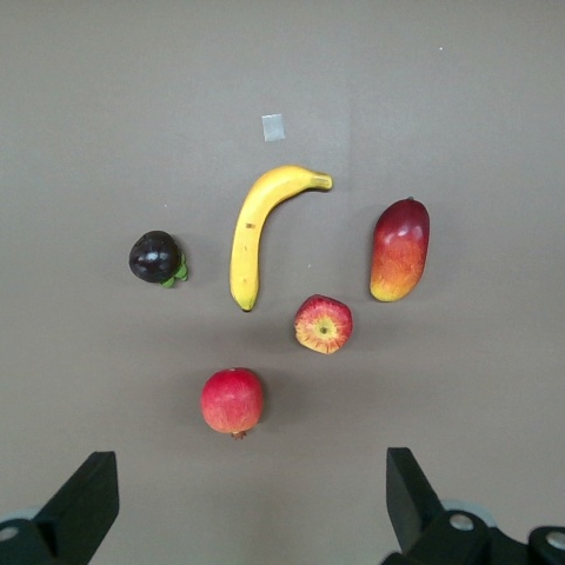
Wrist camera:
<question>distance left right from fingers to the apple at (323, 323)? Use centimeters. No need to be exact.</question>
<answer>5 centimeters right</answer>
<question>Looking at this frame, how far are the fingertips from the banana at (281, 183)? Use centimeters. No need to be exact.</question>
<answer>40 centimeters</answer>
<question>Does reaching the red round fruit at (231, 393) mean moving the hand left or right?</question>
<answer>left</answer>
<question>The apple at (323, 323): how far in front of the fingers, along the direction the hand points? Use centimeters. No need to be exact.</question>
<answer>36 centimeters</answer>
<question>Tell me the distance between the camera and the red round fruit at (231, 393). Use centimeters. No need to be exact.</question>
<answer>54 centimeters</answer>
